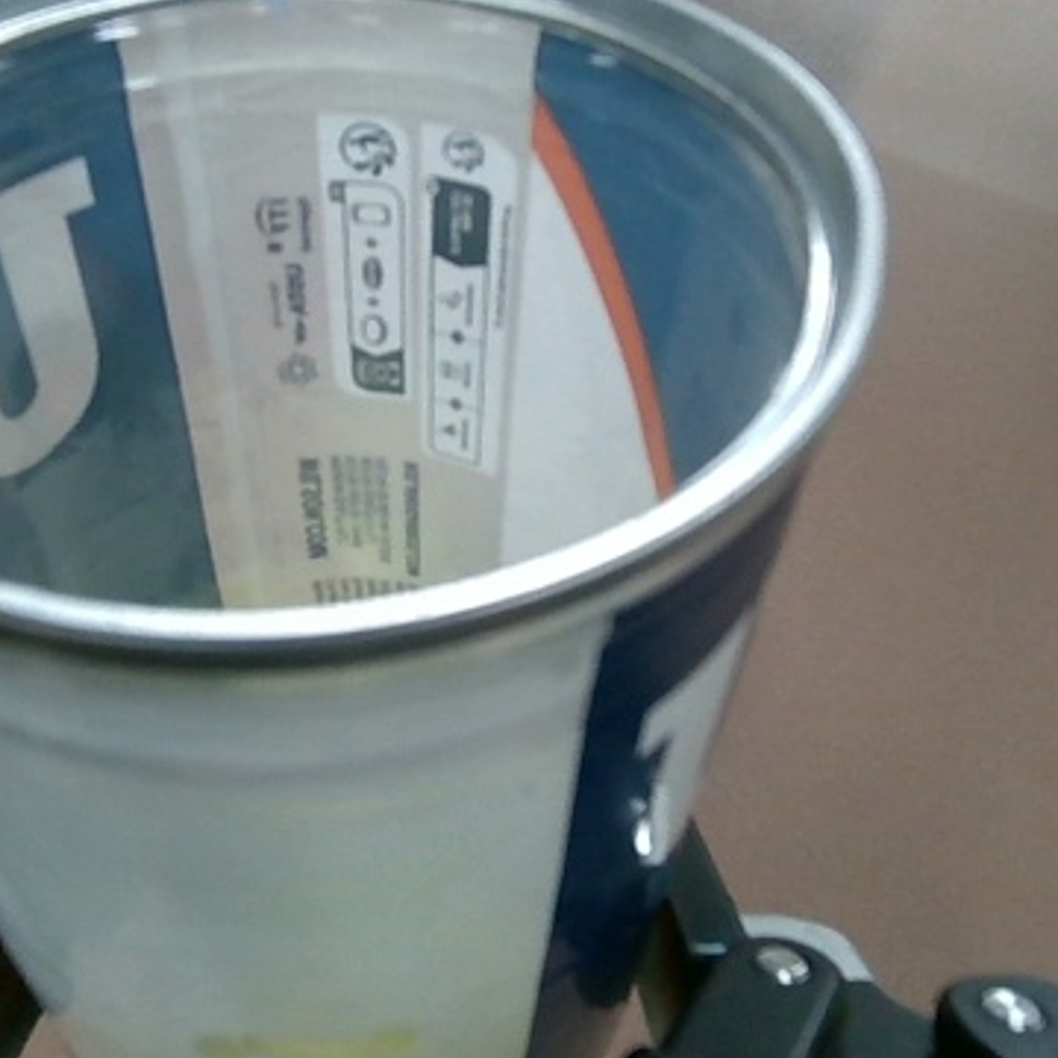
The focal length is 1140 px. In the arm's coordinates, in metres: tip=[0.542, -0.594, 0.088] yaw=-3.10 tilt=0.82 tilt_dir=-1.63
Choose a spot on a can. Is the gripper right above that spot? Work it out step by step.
Can: pixel (268, 371)
Going straight down, the gripper lands at: (332, 1037)
Gap right in the image ≈ -0.015 m
Gap up in the image ≈ 0.051 m
Image right, in the arm's axes = (cos(yaw), sin(yaw)) = (cos(-3.10), sin(-3.10)) = (-0.999, -0.042)
Image up, in the arm's axes = (-sin(yaw), cos(yaw)) = (0.042, -0.999)
Move = gap right × image right + gap up × image up = -0.015 × (-0.999, -0.042) + 0.051 × (0.042, -0.999) = (0.017, -0.050) m
Target = tip + move = (0.542, -0.594) + (0.017, -0.050) = (0.559, -0.644) m
Distance to move = √(0.017² + (-0.050)²) = 0.053 m
Lined up (within 0.02 m)? 0.053 ≥ 0.02, so no
